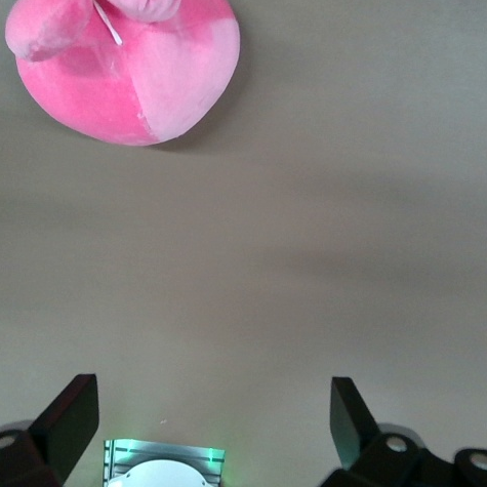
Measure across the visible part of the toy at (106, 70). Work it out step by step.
True size ≈ 17.8 cm
Opposite edges: (18, 70), (234, 70)
Size in pixels = 234 - 18 = 216 px
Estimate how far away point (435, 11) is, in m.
0.40
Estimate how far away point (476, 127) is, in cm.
44.6
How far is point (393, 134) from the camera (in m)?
0.45
